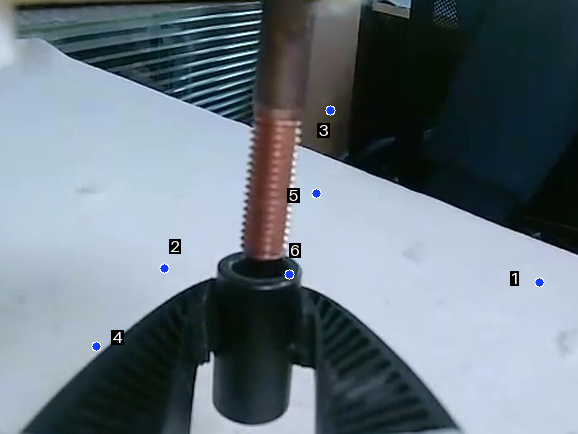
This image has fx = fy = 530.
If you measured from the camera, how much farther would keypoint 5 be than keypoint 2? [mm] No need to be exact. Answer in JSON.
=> {"estimate_mm": 117}
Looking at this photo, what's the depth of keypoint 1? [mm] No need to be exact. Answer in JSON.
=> {"estimate_mm": 387}
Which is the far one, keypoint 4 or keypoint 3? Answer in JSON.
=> {"estimate": "keypoint 3"}
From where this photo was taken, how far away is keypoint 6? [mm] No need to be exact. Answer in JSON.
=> {"estimate_mm": 125}
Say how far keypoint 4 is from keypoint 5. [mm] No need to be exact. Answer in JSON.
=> {"estimate_mm": 233}
